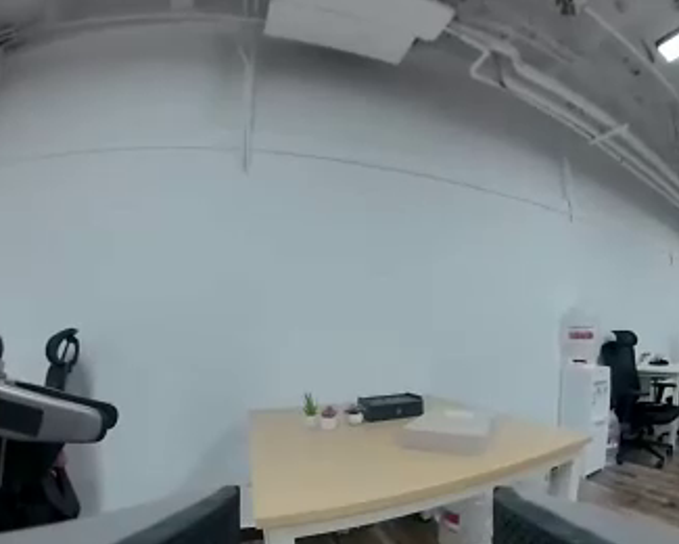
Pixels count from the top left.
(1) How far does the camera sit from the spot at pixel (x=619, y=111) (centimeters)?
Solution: Around 197.4cm
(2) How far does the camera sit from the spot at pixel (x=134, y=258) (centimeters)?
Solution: Around 142.2cm
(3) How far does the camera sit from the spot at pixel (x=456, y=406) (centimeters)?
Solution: Around 127.0cm
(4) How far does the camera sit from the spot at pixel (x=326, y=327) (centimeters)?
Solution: Around 159.2cm
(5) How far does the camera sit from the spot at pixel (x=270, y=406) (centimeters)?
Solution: Around 143.3cm
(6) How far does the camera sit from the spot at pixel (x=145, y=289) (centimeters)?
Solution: Around 140.5cm
